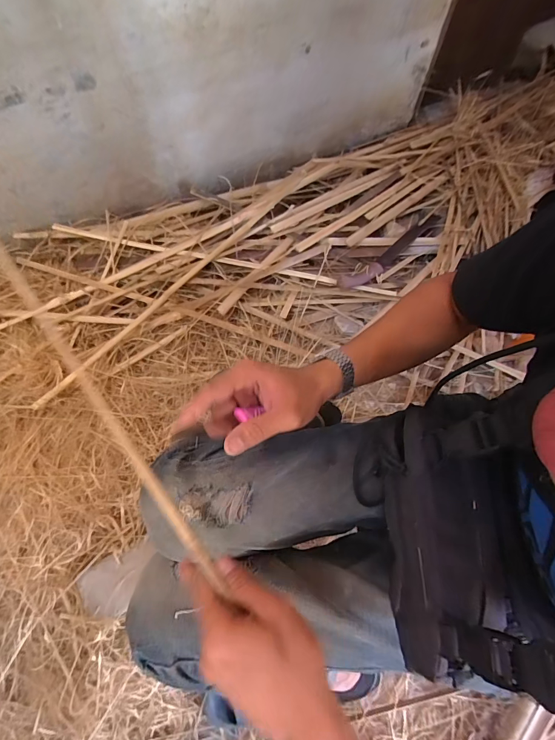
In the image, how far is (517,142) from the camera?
1115 mm

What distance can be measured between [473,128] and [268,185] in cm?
67.8

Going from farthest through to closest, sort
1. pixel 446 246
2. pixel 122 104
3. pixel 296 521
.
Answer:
pixel 446 246
pixel 122 104
pixel 296 521

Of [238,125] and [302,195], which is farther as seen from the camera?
[302,195]

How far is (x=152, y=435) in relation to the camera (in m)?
0.82

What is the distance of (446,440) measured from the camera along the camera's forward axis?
343 mm

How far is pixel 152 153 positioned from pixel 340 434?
855 millimetres

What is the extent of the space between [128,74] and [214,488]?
0.84m

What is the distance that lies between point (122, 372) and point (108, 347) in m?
0.07

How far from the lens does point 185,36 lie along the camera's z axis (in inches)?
28.06

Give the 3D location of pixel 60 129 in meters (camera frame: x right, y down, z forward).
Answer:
(-0.460, -0.511, 0.777)

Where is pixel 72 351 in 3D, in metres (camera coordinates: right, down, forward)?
(-0.476, -0.043, 0.849)

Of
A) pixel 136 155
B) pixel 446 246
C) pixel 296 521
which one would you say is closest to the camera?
pixel 296 521

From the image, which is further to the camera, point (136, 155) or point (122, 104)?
point (136, 155)

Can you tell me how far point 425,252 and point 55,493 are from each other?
1.06 meters

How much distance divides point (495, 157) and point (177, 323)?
106.2 centimetres

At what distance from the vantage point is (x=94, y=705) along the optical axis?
61.5 centimetres

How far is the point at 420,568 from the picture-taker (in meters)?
0.34

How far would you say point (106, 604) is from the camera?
675mm

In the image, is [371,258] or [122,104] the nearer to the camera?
[122,104]

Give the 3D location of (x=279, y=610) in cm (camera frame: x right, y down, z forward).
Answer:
(0.2, 18.8, 28.7)

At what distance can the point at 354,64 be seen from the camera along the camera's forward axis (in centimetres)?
91.1

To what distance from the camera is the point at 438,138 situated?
113.6 centimetres
